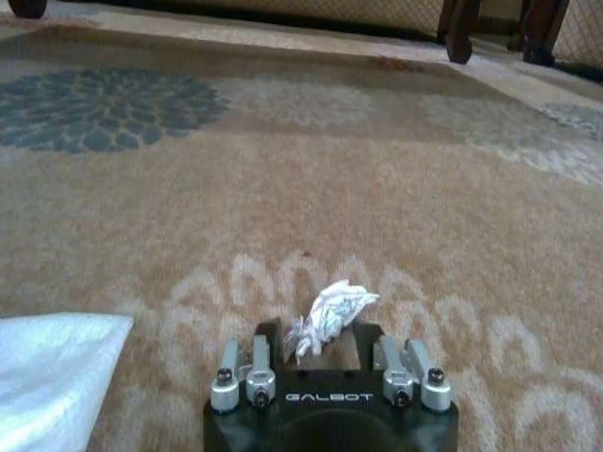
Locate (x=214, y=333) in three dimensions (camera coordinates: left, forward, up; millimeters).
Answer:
(58, 208, -54)

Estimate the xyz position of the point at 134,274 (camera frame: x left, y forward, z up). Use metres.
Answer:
(0.128, 0.241, -0.028)

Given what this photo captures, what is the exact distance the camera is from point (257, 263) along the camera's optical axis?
0.262m

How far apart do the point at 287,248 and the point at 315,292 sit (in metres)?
0.048

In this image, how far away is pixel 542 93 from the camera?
2.905ft

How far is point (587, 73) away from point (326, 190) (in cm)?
141.4

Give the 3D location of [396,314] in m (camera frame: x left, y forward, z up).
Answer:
(-0.071, 0.234, -0.050)

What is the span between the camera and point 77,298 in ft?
0.718

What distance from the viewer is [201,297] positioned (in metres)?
0.230

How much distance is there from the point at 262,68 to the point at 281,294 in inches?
24.66

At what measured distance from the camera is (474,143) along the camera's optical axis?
0.522m

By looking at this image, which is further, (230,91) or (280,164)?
(230,91)

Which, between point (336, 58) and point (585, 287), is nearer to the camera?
point (585, 287)

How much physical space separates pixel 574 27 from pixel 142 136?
1.625 meters

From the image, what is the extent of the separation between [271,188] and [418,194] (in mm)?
174

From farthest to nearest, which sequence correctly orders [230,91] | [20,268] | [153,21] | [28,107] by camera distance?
[153,21] > [230,91] > [28,107] > [20,268]

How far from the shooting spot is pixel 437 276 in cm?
27.0

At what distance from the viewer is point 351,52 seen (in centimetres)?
107.4

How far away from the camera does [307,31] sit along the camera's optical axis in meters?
1.384

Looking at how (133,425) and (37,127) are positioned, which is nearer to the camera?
(133,425)

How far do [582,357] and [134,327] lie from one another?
0.311 metres

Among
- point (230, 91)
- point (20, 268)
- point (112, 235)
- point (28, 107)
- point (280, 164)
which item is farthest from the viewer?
point (230, 91)

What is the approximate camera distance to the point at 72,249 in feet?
0.832
